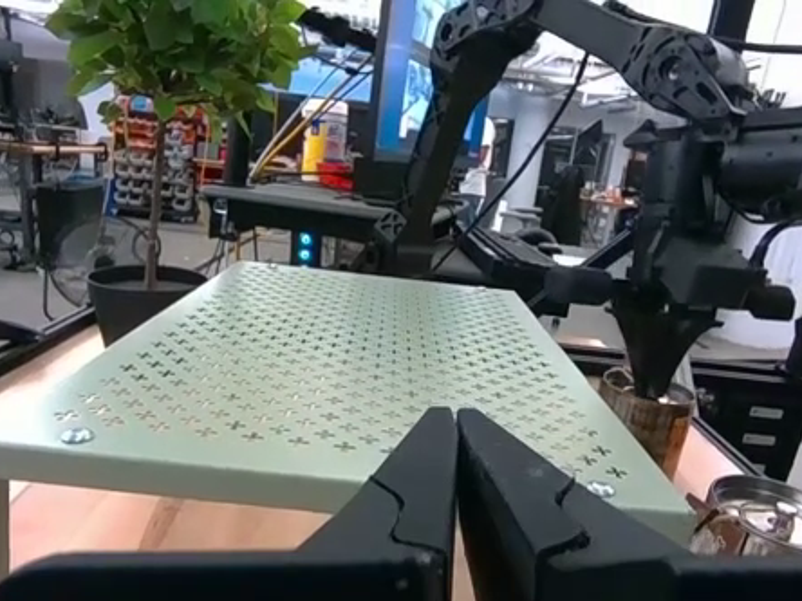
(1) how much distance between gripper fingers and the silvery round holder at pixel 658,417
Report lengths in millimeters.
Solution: 434 millimeters.
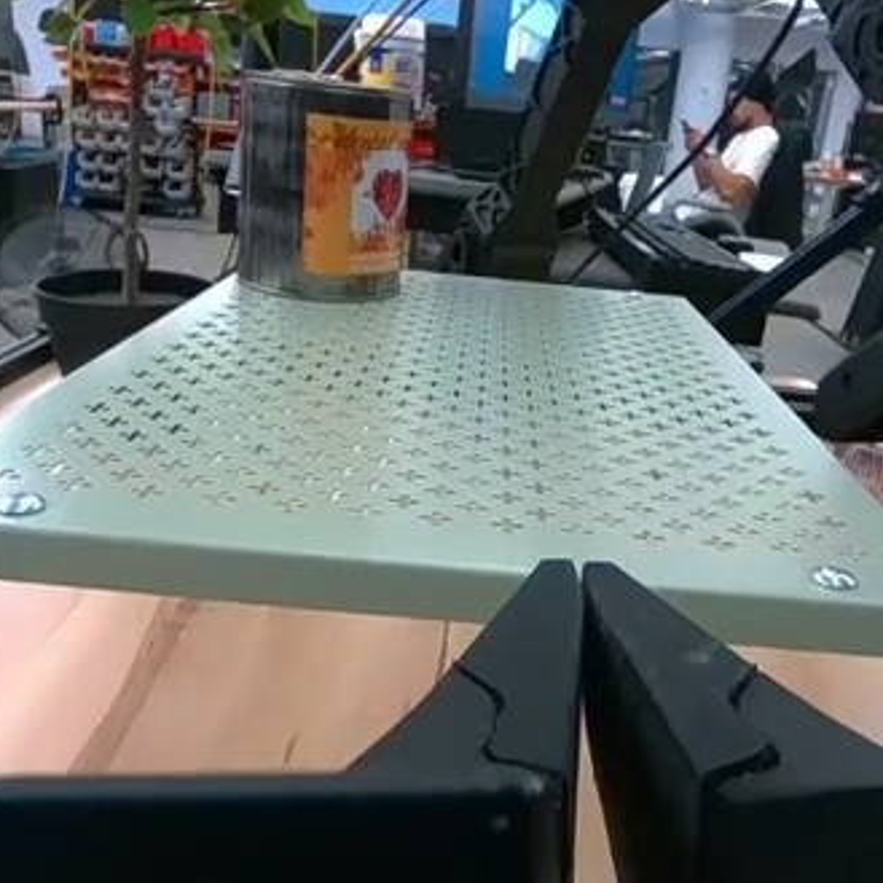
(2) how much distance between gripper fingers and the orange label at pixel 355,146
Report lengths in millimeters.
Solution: 307 millimeters.
